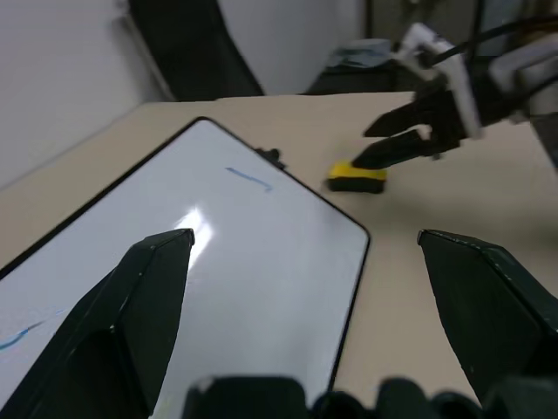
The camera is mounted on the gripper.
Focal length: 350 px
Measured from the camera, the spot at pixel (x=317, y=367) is 0.225 m away.
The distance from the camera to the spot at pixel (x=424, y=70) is 0.302 m.
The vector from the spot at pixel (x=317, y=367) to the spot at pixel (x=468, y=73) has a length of 0.261 m.
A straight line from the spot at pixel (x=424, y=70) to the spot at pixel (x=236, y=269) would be 0.236 m long.
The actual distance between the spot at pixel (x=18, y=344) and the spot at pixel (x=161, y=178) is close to 0.134 m.
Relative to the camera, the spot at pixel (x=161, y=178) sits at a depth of 0.257 m.
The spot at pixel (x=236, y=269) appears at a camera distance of 0.241 m.
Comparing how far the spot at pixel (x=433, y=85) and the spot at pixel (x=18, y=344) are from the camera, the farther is the spot at pixel (x=433, y=85).
